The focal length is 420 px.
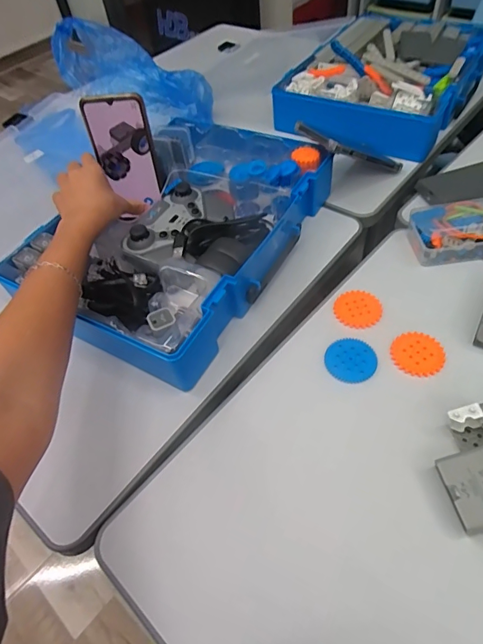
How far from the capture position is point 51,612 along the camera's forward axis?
0.843m

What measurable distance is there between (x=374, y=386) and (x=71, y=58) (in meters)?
0.789

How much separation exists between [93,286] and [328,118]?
1.505 ft

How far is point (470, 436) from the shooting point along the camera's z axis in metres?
0.360

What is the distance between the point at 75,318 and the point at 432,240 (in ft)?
1.283

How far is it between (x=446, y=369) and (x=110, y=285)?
14.14 inches

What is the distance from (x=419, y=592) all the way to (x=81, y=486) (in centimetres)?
29.3

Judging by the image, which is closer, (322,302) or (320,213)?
(322,302)

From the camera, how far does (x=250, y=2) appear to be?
67.76 inches

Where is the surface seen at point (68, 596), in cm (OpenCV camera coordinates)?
(-35.1, 55.7, 85.6)

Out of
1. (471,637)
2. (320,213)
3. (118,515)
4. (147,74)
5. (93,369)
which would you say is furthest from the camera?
(147,74)

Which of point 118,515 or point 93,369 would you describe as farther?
point 93,369

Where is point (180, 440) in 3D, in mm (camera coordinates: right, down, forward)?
(-58, 111, 398)

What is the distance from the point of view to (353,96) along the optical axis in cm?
64.9

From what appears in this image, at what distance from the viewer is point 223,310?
435mm

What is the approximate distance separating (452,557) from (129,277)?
1.248 feet

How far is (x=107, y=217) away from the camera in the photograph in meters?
0.465

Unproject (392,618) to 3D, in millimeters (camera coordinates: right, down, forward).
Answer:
(109, 214, 304)

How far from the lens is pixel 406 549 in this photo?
0.323 m

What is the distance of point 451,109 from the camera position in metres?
0.645

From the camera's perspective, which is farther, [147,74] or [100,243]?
[147,74]

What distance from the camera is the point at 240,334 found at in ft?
1.521

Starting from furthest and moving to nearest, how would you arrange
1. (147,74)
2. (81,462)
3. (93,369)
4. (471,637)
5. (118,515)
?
(147,74)
(93,369)
(81,462)
(118,515)
(471,637)
